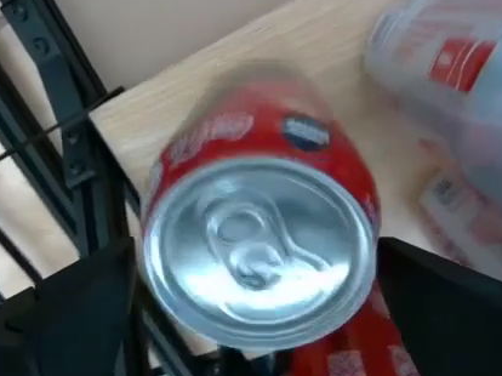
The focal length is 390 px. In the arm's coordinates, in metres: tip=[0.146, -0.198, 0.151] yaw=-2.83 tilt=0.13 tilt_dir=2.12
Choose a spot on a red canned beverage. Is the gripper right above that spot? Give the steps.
Red canned beverage: at (261, 203)
Spot straight below the gripper: (228, 98)
Error right in the image ~ -0.002 m
Error up in the image ~ 0.024 m (as if seen from straight overhead; perspective puts the point's pixel below the landing spot)
Image right, in the arm's axes = (cos(yaw), sin(yaw)) = (cos(-2.83), sin(-2.83)) = (-0.952, -0.307)
Image up, in the arm's axes = (-sin(yaw), cos(yaw)) = (0.307, -0.952)
Move = error right * image right + error up * image up = -0.002 * (-0.952, -0.307) + 0.024 * (0.307, -0.952) = (0.009, -0.022) m
Goal = tip + move = (0.146, -0.198) + (0.009, -0.022) = (0.155, -0.220) m
Distance to move = sqrt(0.009**2 + (-0.022)**2) = 0.024 m
Lined up (within 0.02 m)? 0.024 >= 0.02, so no
